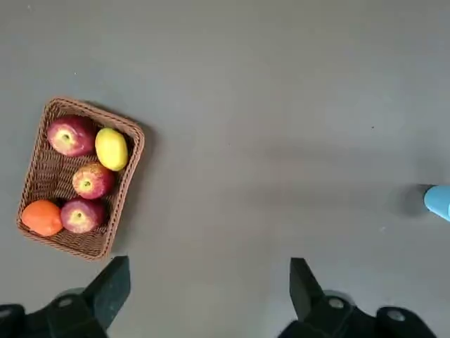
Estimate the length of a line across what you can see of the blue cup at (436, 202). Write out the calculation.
Real size ≈ 6.1 cm
Edge pixels: (436, 186), (436, 215)
Apparent size = 215 − 186 = 29 px
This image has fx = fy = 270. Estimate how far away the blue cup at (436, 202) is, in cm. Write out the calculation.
Distance = focal length × real size ÷ apparent size = 270 × 6.1 ÷ 29 = 56.8 cm
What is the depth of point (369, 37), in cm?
53.8
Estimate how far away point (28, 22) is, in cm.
53.8
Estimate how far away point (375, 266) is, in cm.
61.8
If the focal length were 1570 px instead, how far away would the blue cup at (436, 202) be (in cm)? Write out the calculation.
Distance = focal length × real size ÷ apparent size = 1570 × 6.1 ÷ 29 = 330.2 cm
